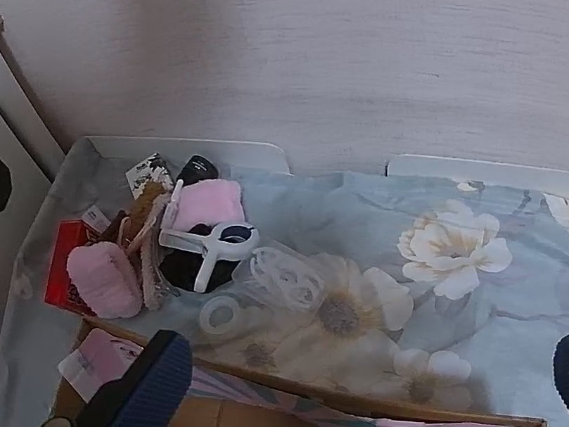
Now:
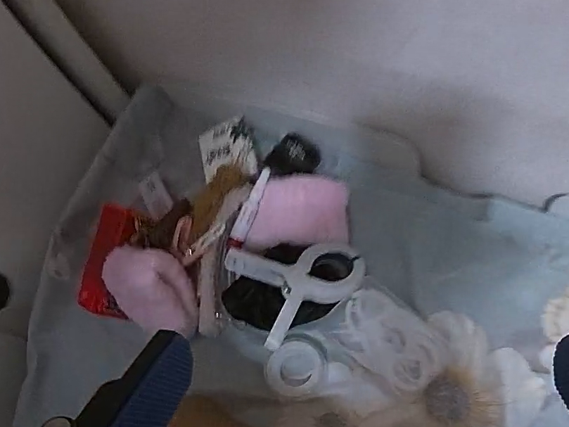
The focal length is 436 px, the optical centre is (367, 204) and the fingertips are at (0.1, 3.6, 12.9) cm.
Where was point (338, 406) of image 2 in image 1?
[257, 338]
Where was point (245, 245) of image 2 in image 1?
[172, 228]
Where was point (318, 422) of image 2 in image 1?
[244, 353]
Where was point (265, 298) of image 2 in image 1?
[190, 265]
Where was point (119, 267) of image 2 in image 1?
[79, 259]
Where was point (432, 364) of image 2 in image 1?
[320, 289]
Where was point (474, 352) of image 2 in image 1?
[350, 277]
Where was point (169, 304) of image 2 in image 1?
[119, 284]
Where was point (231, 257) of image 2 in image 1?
[163, 236]
